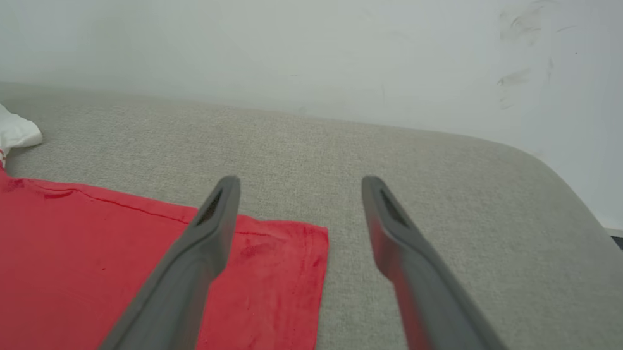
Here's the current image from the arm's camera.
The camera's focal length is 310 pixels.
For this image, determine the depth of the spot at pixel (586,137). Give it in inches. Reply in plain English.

The range from the camera to the spot at pixel (586,137) is 22.2 inches.

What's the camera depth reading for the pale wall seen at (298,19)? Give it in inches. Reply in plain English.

In camera coordinates, the pale wall seen at (298,19) has a depth of 19.3 inches.

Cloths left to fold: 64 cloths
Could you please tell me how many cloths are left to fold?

64 cloths

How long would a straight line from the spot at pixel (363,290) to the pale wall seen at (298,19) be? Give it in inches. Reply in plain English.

Going straight from the spot at pixel (363,290) to the pale wall seen at (298,19) covers 17.2 inches.

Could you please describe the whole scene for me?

A red cloth lies on a grey, fabric-like surface with a rounded corner, and a pale wall with a few scuff marks stands behind it. Two dark gripper fingers reach in from the bottom of the view, and part of a white item shows at the left edge.

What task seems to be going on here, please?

The gripper seems to be getting ready to handle the red cloth, perhaps to fold or move it.

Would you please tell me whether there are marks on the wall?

Yes, there are some faint scuff marks on the wall.

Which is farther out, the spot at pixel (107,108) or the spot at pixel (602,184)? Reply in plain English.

Looking at the spot at pixel (107,108) and the spot at pixel (602,184), the one further back is the spot at pixel (602,184).

